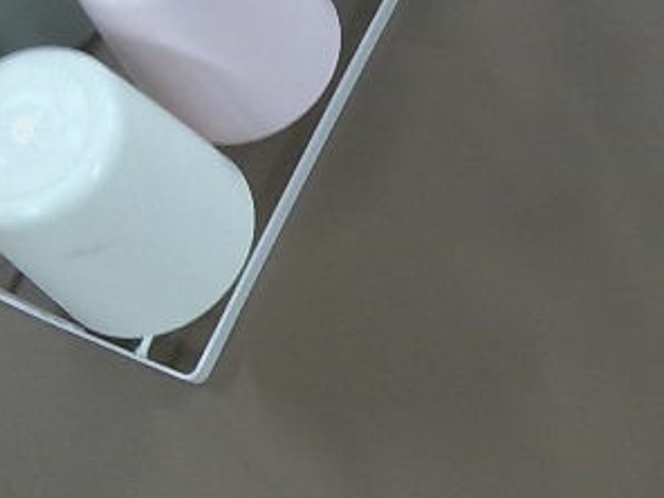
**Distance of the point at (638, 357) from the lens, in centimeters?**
Somewhere near 41.2 centimeters.

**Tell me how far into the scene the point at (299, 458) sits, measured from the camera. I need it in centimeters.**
42.3 centimeters or so.

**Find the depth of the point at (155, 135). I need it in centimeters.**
The point at (155, 135) sits about 31.4 centimeters away.

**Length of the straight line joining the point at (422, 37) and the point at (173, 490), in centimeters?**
The distance is about 22.0 centimeters.

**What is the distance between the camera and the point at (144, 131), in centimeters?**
Somewhere near 30.9 centimeters.

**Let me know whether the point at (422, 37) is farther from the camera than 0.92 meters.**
no

